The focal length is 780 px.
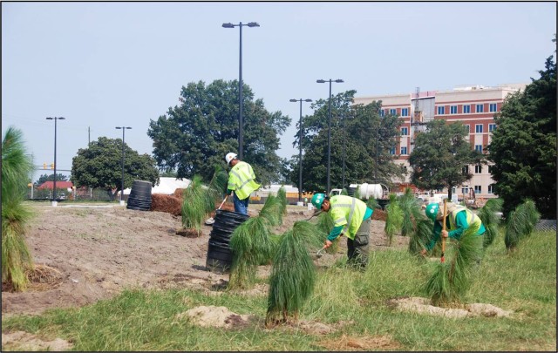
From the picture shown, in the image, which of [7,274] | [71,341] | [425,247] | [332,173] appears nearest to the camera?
[71,341]

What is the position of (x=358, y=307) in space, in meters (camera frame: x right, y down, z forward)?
(0.97, 1.59, 9.53)

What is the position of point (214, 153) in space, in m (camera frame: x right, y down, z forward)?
(-5.70, -2.02, 69.69)

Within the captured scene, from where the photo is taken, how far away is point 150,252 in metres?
13.4

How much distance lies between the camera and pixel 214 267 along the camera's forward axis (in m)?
12.4

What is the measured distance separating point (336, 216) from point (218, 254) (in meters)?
1.94

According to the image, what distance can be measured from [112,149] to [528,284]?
64.9m

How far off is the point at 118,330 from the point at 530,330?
4169 millimetres

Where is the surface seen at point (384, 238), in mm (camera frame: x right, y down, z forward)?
(3077, 1813, 22938)

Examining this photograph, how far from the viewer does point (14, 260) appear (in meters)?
8.47

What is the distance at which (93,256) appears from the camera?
11609 millimetres

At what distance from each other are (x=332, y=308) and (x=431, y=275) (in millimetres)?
1636

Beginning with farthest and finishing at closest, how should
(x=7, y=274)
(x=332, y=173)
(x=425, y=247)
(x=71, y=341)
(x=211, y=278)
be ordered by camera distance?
1. (x=332, y=173)
2. (x=425, y=247)
3. (x=211, y=278)
4. (x=7, y=274)
5. (x=71, y=341)

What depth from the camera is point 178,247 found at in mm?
14664

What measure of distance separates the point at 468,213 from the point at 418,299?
2.89 metres

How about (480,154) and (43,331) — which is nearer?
(43,331)

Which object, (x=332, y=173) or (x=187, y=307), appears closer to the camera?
(x=187, y=307)

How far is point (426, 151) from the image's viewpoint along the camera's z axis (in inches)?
2995

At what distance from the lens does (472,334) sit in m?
7.74

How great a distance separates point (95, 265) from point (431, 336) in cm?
526

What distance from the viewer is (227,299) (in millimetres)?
9508

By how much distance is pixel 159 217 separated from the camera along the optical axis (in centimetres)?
1869

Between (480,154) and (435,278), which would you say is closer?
(435,278)
